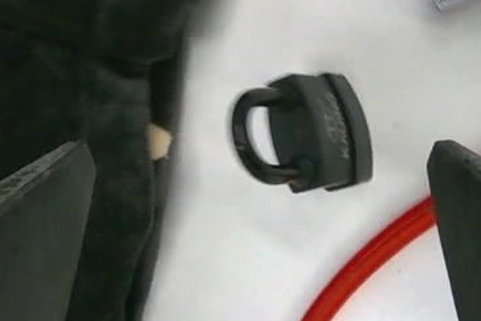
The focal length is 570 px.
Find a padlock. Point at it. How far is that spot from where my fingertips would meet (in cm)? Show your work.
Where the fingertips would meet: pixel (262, 153), depth ≈ 14.9 cm
Padlock: pixel (317, 118), depth ≈ 25.6 cm
Forward = object depth − fingertip depth = 25.6 − 14.9 = 10.7 cm
Right of the fingertips ≈ 2.3 cm
Down from the fingertips ≈ -0.2 cm
Straight-line distance = √(forward² + right² + down²) = √(10.7² + 2.3² + (-0.2)²) = 10.9 cm
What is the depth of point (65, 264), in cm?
12.7
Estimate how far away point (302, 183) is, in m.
0.251
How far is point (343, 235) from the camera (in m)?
0.292
